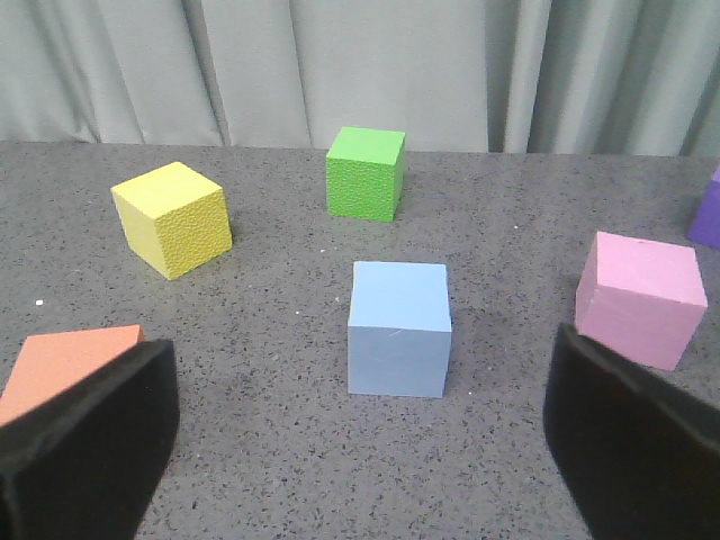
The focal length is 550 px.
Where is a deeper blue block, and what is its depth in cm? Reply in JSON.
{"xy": [399, 329], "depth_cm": 31.2}
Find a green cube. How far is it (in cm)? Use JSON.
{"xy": [366, 171], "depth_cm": 47.1}
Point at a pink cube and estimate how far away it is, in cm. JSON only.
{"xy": [641, 298], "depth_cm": 33.9}
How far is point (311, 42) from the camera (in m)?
0.557
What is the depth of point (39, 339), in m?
0.302
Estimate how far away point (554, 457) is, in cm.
9.9
